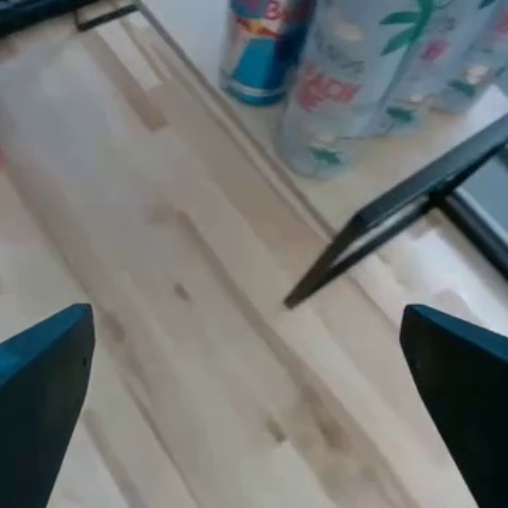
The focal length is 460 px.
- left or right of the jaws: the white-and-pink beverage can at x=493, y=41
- Right.
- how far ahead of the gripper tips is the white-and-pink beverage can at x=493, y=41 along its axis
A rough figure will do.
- 21 cm.
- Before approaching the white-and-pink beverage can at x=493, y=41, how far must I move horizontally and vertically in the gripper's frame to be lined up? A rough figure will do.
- Right: 16 cm, up: 8 cm.
